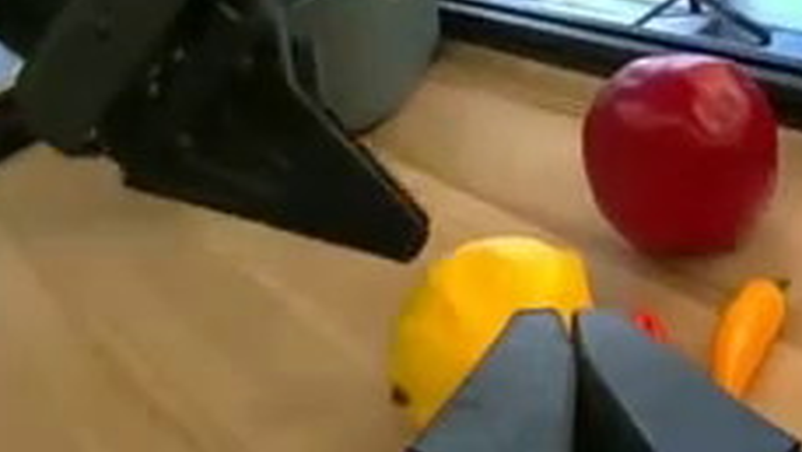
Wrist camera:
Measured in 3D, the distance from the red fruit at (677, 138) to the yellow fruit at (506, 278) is 0.078 meters.
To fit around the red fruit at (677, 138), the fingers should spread 0.062 meters.
